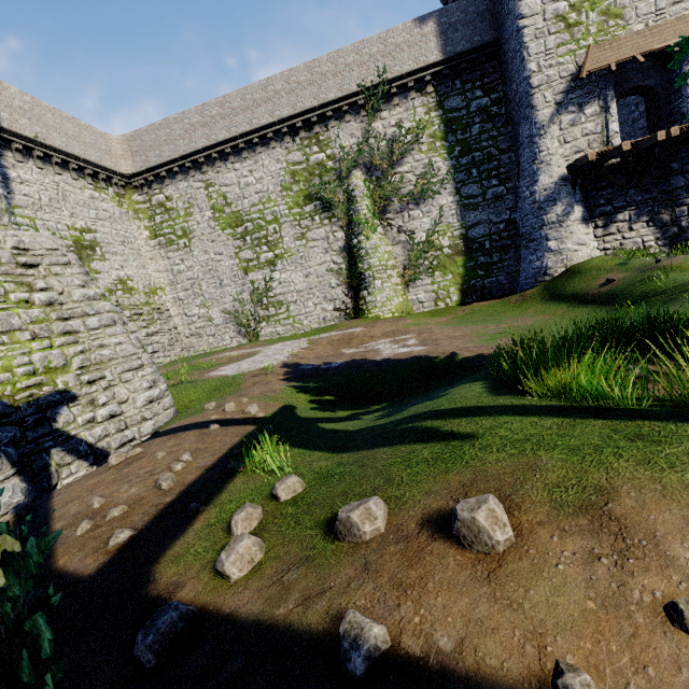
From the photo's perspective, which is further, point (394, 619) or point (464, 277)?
point (464, 277)

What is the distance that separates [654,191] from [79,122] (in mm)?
32110

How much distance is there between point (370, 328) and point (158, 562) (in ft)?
51.3

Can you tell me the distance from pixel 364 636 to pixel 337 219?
22734 mm

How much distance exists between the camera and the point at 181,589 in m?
2.42

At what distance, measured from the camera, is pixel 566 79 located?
1658cm

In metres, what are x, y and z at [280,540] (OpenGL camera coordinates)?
(-0.47, -1.46, -2.55)

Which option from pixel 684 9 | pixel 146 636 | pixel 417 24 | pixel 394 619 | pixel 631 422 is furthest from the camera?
pixel 417 24

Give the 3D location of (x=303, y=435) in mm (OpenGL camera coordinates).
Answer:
(-683, -1499, -5676)

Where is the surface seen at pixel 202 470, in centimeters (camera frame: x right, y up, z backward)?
(-190, -170, -463)

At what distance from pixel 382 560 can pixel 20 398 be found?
8.44 m

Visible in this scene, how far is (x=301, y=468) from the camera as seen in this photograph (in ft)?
13.1

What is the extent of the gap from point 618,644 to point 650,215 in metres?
22.6

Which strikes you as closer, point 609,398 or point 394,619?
point 394,619

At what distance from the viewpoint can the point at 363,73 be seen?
66.4 feet

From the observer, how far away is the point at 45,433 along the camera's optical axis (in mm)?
7098

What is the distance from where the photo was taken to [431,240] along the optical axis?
70.4 feet

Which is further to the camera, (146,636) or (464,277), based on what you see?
(464,277)

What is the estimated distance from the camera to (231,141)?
2231cm

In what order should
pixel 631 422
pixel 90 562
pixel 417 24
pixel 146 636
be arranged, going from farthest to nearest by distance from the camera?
pixel 417 24
pixel 90 562
pixel 631 422
pixel 146 636

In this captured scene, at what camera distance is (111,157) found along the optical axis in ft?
74.5

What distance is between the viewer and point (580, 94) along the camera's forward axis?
16594 mm

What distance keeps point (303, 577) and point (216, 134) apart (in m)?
26.4
